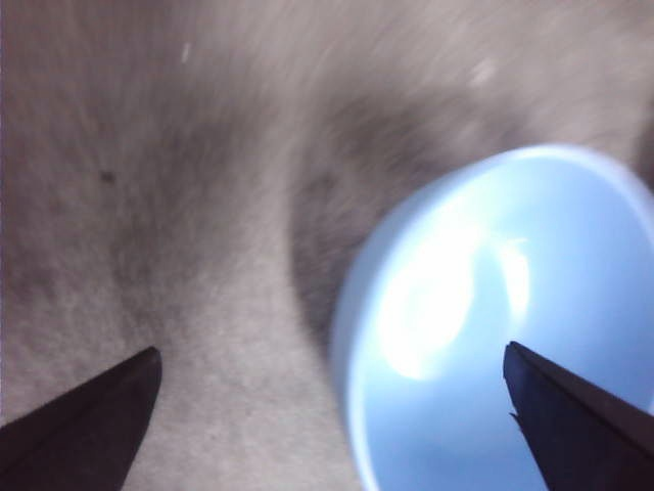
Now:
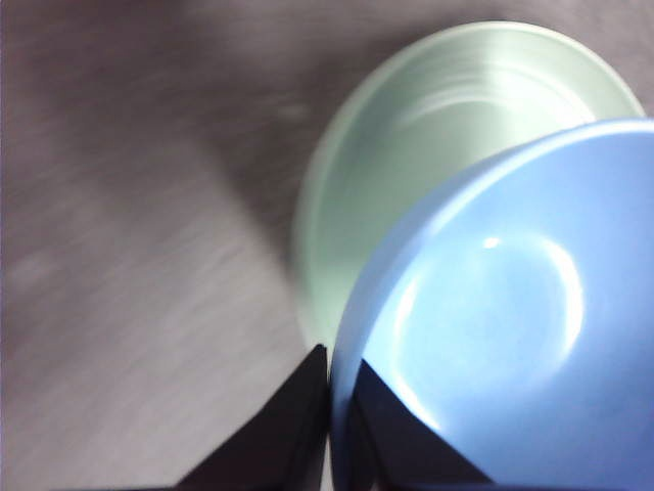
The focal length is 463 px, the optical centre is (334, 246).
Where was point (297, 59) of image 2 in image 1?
out of view
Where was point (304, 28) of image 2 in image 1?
out of view
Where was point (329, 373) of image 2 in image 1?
on the gripper
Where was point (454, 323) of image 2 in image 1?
out of view
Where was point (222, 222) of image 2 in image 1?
[609, 116]
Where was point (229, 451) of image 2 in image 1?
on the gripper
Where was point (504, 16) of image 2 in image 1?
out of view
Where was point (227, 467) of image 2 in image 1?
on the gripper
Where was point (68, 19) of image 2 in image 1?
out of view
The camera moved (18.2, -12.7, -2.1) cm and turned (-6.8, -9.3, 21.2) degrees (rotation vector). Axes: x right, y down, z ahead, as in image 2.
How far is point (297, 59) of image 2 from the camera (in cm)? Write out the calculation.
Match in image 1: out of view, so can't triangulate
Estimated depth ~ 21.6 cm
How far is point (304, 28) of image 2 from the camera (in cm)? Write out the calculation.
Match in image 1: out of view, so can't triangulate
Estimated depth ~ 21.6 cm
